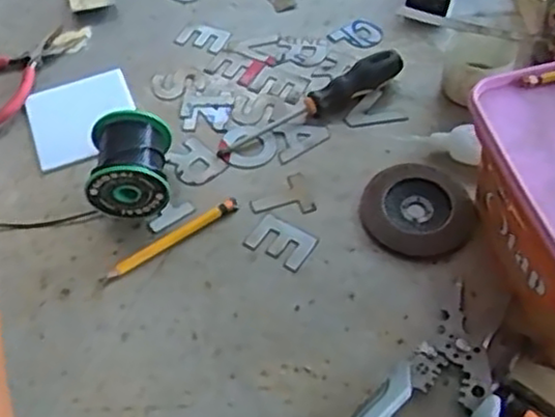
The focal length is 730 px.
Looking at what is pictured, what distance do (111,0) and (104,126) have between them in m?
0.247

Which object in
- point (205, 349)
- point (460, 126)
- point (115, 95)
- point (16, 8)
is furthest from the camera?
point (16, 8)

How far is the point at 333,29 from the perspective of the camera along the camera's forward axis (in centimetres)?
78.9

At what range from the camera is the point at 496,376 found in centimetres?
54.1

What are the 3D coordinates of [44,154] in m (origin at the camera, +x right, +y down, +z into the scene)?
(-0.222, -0.052, 0.691)

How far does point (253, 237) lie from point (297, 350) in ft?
0.361

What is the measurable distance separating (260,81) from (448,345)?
332 millimetres

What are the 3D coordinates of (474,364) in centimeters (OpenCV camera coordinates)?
(14.4, 11.3, 54.6)

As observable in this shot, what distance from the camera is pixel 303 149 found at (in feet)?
2.260

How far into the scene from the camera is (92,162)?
0.677m

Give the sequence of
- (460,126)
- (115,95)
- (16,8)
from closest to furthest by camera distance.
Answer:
(460,126) < (115,95) < (16,8)

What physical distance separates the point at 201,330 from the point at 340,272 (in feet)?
0.400

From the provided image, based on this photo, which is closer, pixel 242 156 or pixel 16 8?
pixel 242 156

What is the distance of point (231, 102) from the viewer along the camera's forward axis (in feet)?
2.380

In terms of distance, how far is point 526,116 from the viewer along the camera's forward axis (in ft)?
1.782

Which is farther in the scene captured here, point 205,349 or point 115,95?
point 115,95

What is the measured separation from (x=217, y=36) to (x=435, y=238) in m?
0.331

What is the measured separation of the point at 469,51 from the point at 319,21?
0.166m

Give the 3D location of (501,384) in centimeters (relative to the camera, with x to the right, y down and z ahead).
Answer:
(16.1, 12.5, 53.6)

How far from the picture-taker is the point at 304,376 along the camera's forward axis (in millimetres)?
557

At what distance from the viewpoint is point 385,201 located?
2.104ft

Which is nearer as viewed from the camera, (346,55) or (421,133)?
(421,133)

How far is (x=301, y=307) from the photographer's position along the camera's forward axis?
588mm
